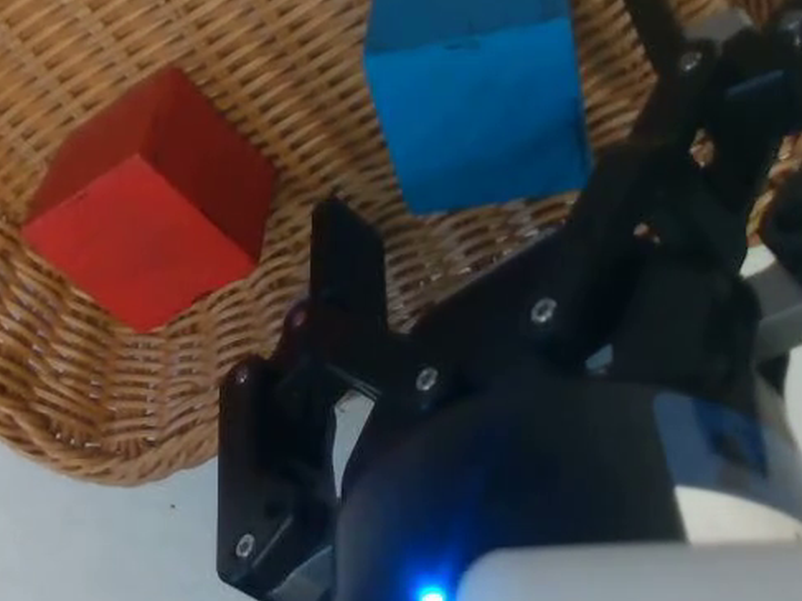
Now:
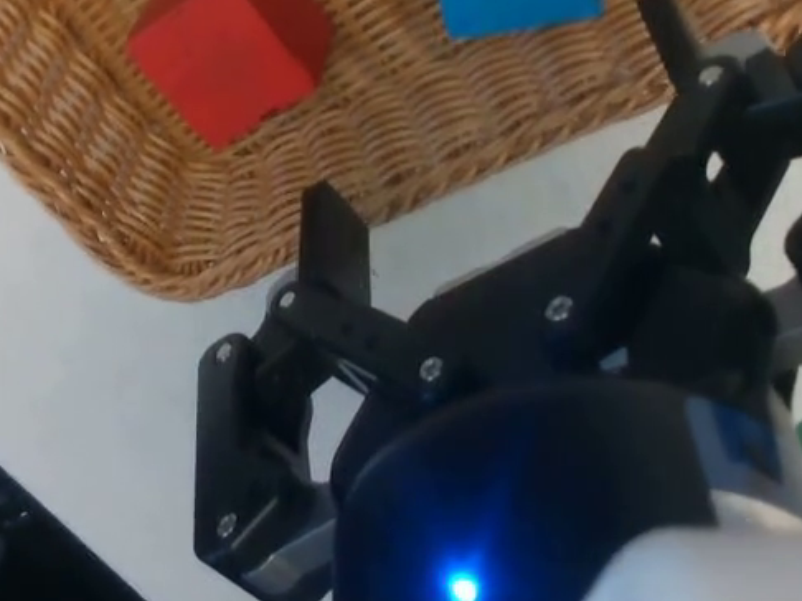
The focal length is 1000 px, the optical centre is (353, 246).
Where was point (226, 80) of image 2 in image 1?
[147, 264]
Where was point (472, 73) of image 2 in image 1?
[440, 221]
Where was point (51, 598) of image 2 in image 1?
out of view
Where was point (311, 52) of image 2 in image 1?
[247, 221]
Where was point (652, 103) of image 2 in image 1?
hidden
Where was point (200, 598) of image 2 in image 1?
out of view
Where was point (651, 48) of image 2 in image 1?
hidden
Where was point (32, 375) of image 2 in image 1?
out of view
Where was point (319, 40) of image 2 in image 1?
[257, 200]
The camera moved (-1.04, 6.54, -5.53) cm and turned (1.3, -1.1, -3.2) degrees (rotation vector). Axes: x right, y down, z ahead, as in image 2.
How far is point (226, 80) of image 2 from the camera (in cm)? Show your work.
In image 1: (147, 264)
Lens distortion: small
With the camera's turn undone = (147, 264) rotated by (-1.3, 1.1, 3.2) degrees = (166, 276)
Parallax in y = 276 - 80 = 196 px
Pixels from centre = 276 - 246 = 30 px
Depth = (focal length * move down - pixels from centre * move ahead) / parallax = (1000 * 6.54 - 30 * (-5.53)) / 196 = (6540 - (-165.9)) / 196 = 6705.9 / 196 = 34.2 cm
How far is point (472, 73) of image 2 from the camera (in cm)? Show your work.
In image 1: (440, 221)
Lens distortion: small
With the camera's turn undone = (440, 221) rotated by (-1.3, 1.1, 3.2) degrees = (460, 249)
Parallax in y = 249 - 73 = 176 px
Pixels from centre = 249 - 246 = 3 px
Depth = (focal length * move down - pixels from centre * move ahead) / parallax = (1000 * 6.54 - 3 * (-5.53)) / 176 = (6540 - (-16.59)) / 176 = 6556.59 / 176 = 37.3 cm
